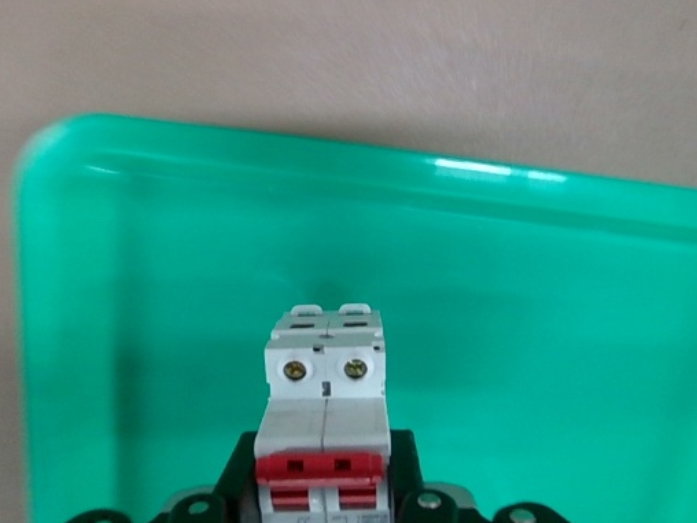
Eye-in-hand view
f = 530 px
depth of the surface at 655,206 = 19.2 cm
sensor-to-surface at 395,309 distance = 23.1 cm
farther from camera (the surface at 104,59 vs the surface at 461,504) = the surface at 104,59
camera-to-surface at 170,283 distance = 23.4 cm
